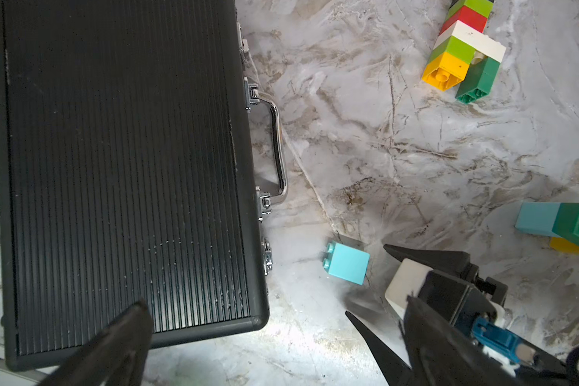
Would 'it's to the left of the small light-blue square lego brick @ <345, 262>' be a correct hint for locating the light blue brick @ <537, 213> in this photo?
No.
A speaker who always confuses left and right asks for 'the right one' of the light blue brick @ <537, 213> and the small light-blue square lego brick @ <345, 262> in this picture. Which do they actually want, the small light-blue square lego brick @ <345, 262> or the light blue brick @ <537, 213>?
The small light-blue square lego brick.
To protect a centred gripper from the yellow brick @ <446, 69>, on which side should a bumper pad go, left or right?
Right.
